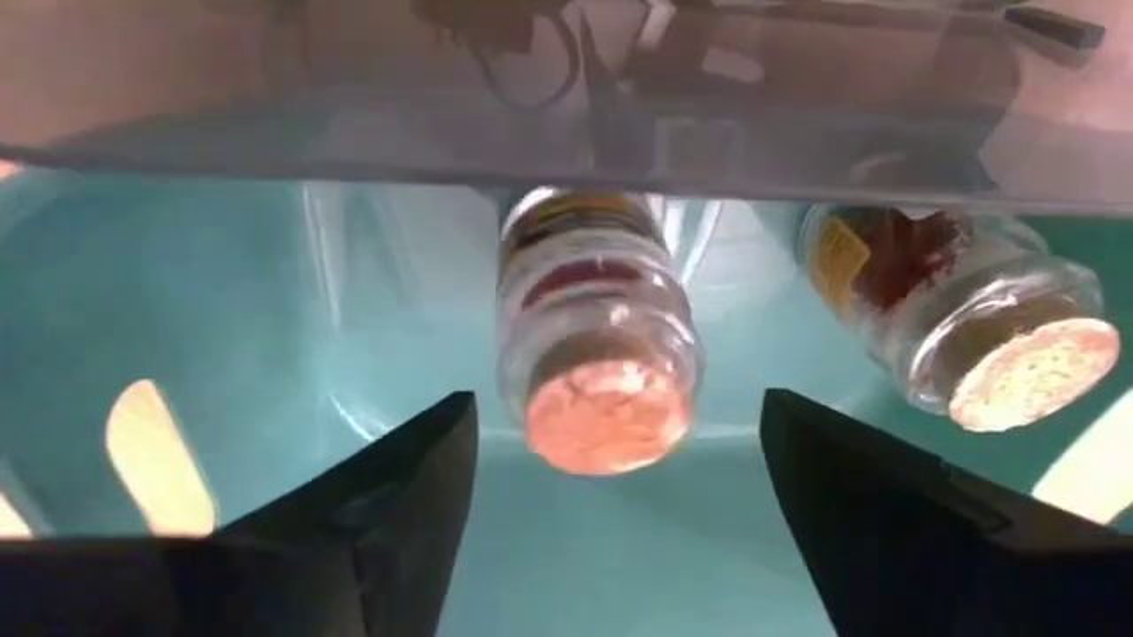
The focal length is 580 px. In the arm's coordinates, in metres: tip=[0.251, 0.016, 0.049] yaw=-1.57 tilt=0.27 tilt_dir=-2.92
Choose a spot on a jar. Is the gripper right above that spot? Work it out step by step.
Jar: at (599, 347)
Where the gripper would land: (622, 416)
Gap right in the image ≈ -0.007 m
Gap up in the image ≈ 0.023 m
Image right, in the arm's axes = (cos(yaw), sin(yaw)) = (cos(-1.57), sin(-1.57)) = (0.001, -1.000)
Image up, in the arm's axes = (-sin(yaw), cos(yaw)) = (1.000, 0.001)
Move = gap right × image right + gap up × image up = -0.007 × (0.001, -1.000) + 0.023 × (1.000, 0.001) = (0.023, 0.007) m
New position = tip + move = (0.251, 0.016) + (0.023, 0.007) = (0.274, 0.023) m
Length of the move = √(0.023² + 0.007²) = 0.024 m
Lined up (within 0.02 m)? 0.024 ≥ 0.02, so no
